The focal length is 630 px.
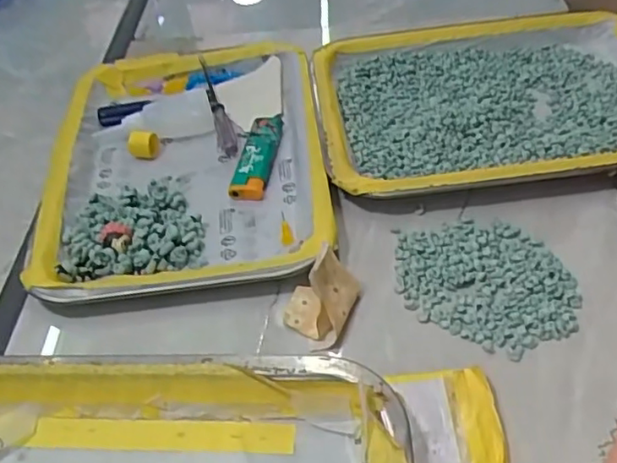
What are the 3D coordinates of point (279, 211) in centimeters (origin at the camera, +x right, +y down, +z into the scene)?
(-2.0, -1.3, 42.2)

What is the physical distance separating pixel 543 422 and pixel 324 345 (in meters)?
0.116

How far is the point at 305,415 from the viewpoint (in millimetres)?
304

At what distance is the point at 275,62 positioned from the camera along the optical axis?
1.785ft

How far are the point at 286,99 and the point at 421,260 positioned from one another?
19.9 cm

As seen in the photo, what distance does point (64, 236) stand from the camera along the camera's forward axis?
41.1cm

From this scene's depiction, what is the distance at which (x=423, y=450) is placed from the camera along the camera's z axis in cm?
29.1

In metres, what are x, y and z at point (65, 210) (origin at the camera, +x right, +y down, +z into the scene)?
(-0.166, -0.014, 0.427)

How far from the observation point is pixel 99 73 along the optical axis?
0.557 metres

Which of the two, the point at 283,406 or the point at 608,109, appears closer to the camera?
the point at 283,406

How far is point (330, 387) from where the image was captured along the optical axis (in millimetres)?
303

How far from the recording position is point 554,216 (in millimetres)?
400

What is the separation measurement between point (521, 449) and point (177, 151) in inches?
12.88

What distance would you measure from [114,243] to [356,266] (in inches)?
6.01

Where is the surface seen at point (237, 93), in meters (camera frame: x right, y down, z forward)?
(-0.060, -0.116, 0.524)

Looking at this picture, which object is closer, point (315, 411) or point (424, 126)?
point (315, 411)

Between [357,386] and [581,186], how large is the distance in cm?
21.5

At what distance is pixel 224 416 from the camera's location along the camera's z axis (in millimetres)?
309

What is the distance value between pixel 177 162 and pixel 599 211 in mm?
300

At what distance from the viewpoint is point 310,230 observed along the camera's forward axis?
386 millimetres

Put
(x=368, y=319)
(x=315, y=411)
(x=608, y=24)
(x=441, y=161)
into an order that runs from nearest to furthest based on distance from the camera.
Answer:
1. (x=315, y=411)
2. (x=368, y=319)
3. (x=441, y=161)
4. (x=608, y=24)

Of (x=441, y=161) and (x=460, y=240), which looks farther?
(x=441, y=161)

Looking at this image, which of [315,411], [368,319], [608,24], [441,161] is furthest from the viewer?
[608,24]
